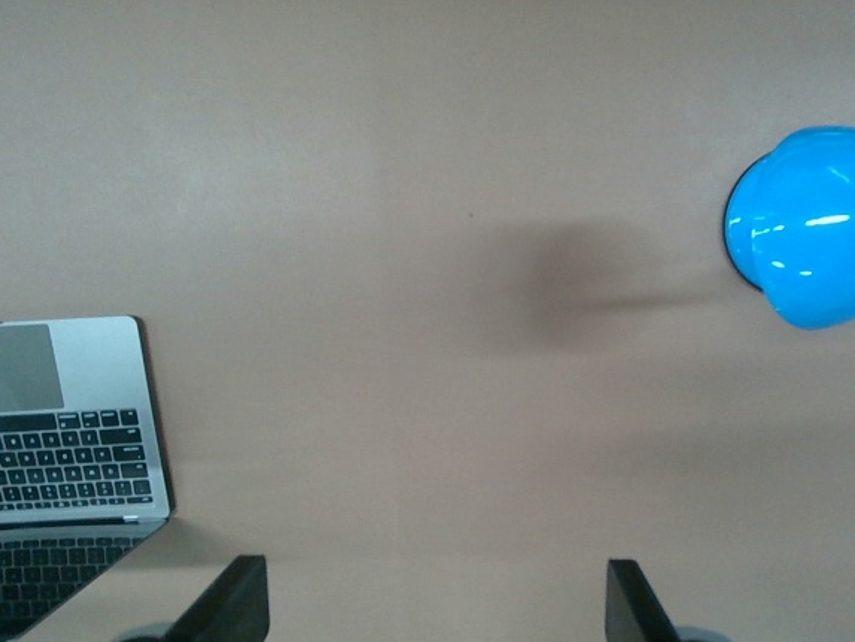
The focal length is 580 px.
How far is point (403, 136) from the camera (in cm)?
52.7
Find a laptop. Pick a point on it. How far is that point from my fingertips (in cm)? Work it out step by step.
Where the fingertips would meet: pixel (443, 571), depth ≈ 16.4 cm
Laptop: pixel (84, 477), depth ≈ 58.0 cm
Forward = object depth − fingertip depth = 58.0 − 16.4 = 41.6 cm
Right of the fingertips ≈ -39.2 cm
Down from the fingertips ≈ 5.8 cm
Total distance = √(forward² + right² + down²) = √(41.6² + (-39.2)² + 5.8²) = 57.5 cm
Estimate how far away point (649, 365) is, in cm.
57.2
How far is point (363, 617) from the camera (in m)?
0.624
